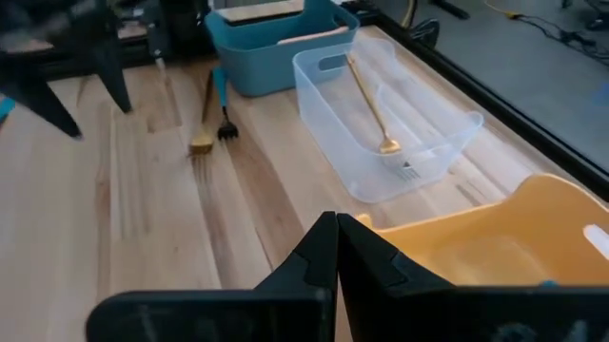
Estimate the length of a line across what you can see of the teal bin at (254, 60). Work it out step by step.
True size ~ 18.9 cm
Edge pixels: (218, 56), (353, 39)
Apparent size = sqrt((353 - 218)**2 + (56 - 39)**2) = 136 px
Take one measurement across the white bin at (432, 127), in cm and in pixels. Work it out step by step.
True size ~ 22.4 cm
Edge pixels: (294, 57), (442, 175)
Apparent size = sqrt((442 - 294)**2 + (175 - 57)**2) = 189 px
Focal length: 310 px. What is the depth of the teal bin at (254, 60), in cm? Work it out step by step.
Depth = focal length * true size / apparent size = 310 * 18.9 / 136 = 43.1 cm
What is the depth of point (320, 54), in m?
0.397
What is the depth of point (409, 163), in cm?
29.4
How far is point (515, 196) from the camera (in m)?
0.266
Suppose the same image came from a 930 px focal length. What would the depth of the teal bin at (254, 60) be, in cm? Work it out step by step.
Depth = focal length * true size / apparent size = 930 * 18.9 / 136 = 129.2 cm
